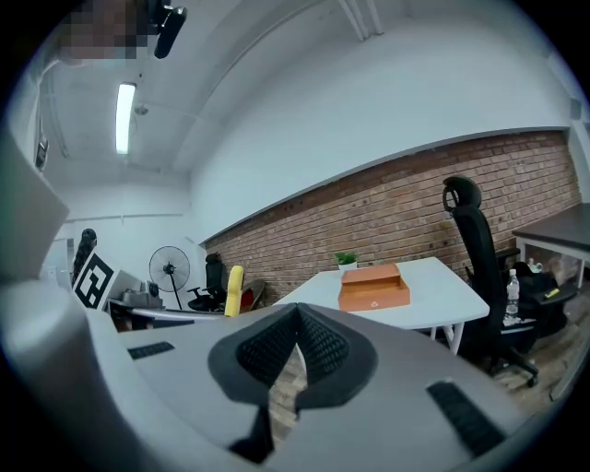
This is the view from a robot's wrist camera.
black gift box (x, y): not in this picture
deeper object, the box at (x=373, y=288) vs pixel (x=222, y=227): pixel (x=222, y=227)
